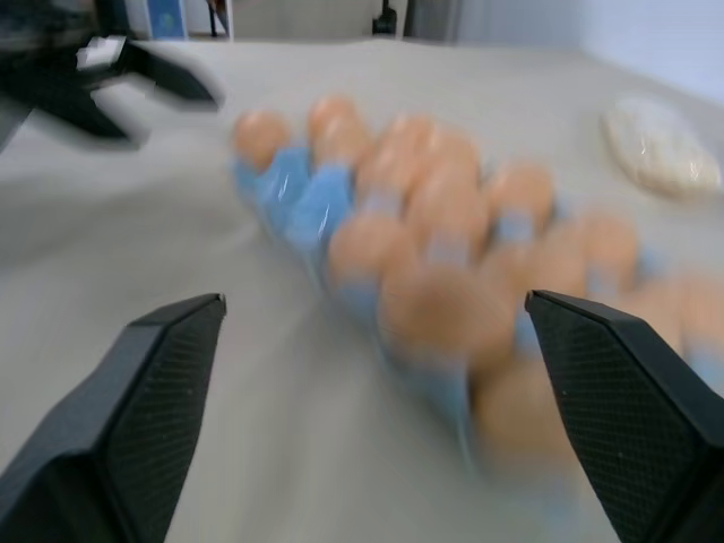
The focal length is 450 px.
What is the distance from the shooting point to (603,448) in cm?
7.4

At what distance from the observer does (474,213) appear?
22.4 centimetres

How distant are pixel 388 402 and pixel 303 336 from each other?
5.0cm

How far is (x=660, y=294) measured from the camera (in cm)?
19.5

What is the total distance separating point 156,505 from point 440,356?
114 millimetres

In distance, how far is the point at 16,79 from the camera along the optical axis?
8.16 inches

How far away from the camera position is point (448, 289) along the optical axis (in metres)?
0.165

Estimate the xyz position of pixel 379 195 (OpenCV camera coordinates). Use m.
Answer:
(0.012, -0.040, 0.241)

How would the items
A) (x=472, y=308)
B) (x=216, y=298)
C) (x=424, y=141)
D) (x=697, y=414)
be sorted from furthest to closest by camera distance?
(x=424, y=141)
(x=472, y=308)
(x=216, y=298)
(x=697, y=414)

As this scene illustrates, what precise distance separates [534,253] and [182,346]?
15.9 centimetres

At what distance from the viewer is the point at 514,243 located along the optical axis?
8.01 inches

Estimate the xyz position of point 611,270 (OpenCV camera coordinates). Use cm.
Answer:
(12.1, 0.1, 21.2)

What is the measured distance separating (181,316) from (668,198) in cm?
40.7

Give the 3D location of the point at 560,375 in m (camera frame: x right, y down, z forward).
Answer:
(0.041, 0.021, 0.089)

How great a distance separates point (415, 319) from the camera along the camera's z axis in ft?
0.545

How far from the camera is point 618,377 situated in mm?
70

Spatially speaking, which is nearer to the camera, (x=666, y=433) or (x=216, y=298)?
(x=666, y=433)

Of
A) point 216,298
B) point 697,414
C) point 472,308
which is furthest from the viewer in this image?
point 472,308

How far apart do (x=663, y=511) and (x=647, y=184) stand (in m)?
0.379

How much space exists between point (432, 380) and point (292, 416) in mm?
56

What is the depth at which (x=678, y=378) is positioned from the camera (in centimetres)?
6.3

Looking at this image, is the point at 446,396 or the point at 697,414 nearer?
the point at 697,414

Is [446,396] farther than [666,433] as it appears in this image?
Yes
